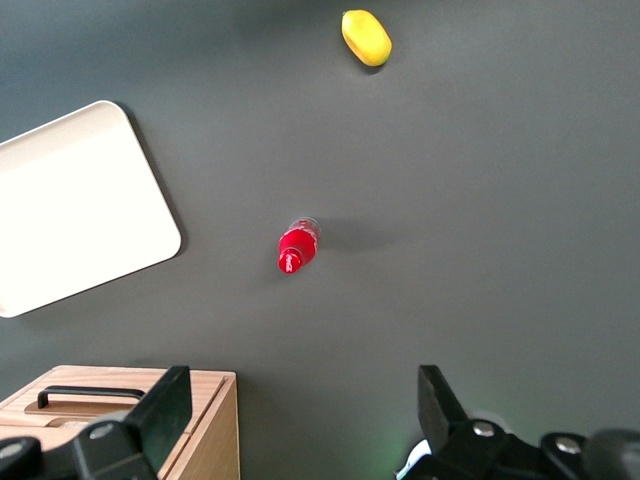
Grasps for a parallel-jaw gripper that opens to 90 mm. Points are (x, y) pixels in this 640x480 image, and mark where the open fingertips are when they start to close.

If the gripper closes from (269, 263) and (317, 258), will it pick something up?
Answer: Yes

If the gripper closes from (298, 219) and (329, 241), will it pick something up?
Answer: No

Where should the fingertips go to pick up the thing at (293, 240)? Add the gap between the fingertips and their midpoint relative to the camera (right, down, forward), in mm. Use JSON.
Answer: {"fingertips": [[267, 245], [321, 263]], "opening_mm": 74, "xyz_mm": [-39, 18, 504]}

